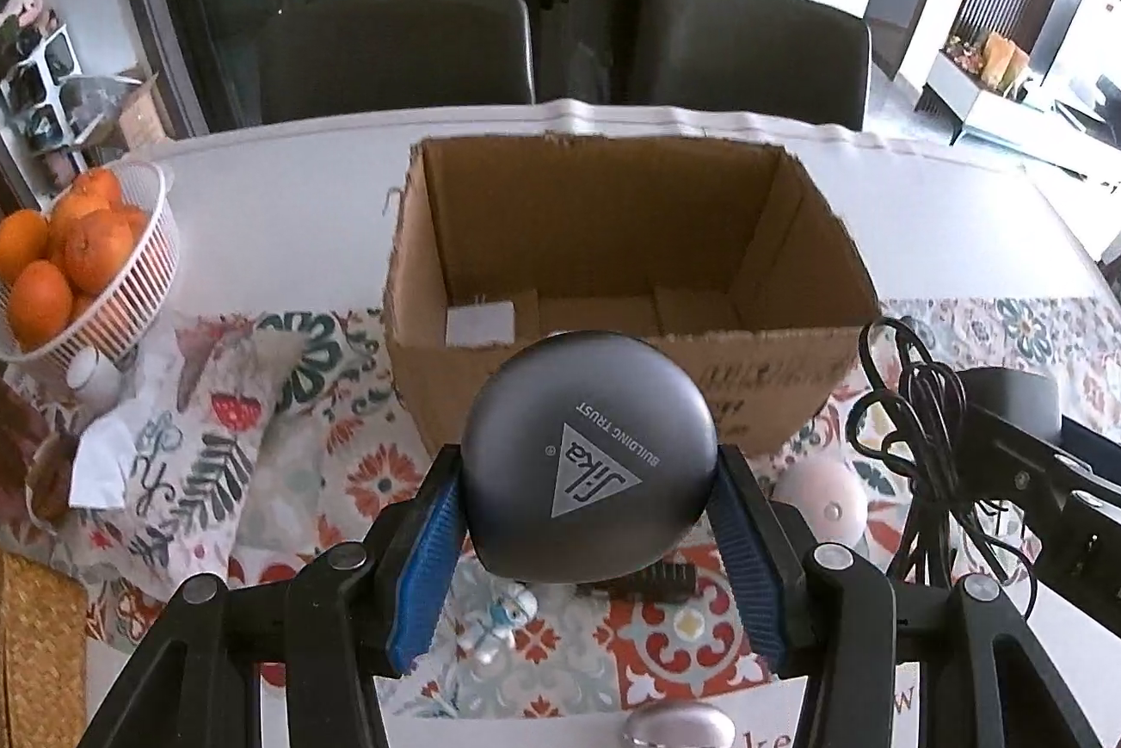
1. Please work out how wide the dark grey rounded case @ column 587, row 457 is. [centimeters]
Approx. 5 centimeters
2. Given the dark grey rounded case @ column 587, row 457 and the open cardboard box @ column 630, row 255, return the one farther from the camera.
The open cardboard box
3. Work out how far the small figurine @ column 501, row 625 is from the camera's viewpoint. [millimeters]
Approx. 256 millimeters
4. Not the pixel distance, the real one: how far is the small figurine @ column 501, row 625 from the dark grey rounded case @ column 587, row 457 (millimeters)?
Approx. 215 millimeters
